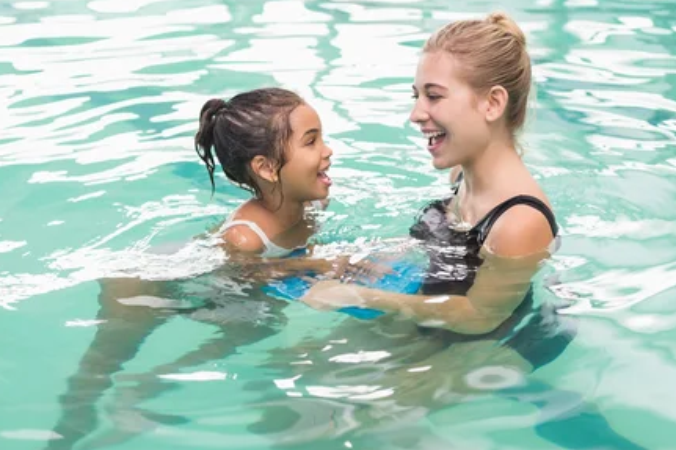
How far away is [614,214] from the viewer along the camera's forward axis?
4.68 meters

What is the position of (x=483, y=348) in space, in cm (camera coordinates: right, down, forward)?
(43, 36, 360)

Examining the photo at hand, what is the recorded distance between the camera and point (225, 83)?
257 inches

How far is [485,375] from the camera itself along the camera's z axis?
3.51 meters

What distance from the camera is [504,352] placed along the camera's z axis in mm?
3602

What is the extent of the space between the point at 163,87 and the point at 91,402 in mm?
3309

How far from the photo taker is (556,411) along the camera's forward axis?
3.39 metres

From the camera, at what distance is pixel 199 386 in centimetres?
354

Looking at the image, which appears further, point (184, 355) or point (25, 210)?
point (25, 210)

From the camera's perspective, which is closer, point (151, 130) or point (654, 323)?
point (654, 323)

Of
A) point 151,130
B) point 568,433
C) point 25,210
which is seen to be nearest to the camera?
point 568,433

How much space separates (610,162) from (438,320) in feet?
6.36

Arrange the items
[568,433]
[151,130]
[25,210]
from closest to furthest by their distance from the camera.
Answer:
[568,433], [25,210], [151,130]

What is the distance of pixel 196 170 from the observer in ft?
17.9

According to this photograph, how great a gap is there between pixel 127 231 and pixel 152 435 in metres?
1.51

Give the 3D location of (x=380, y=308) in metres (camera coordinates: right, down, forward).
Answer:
(0.12, 0.24, 3.60)

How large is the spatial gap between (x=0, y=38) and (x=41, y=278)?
11.9ft

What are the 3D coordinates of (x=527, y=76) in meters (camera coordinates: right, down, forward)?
(0.60, -0.47, 3.88)

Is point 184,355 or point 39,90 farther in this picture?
point 39,90

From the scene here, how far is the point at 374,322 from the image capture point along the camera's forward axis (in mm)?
3716

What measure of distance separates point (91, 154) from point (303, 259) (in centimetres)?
192

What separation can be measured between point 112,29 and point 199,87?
1.45 meters

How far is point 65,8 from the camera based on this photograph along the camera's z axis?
825 centimetres
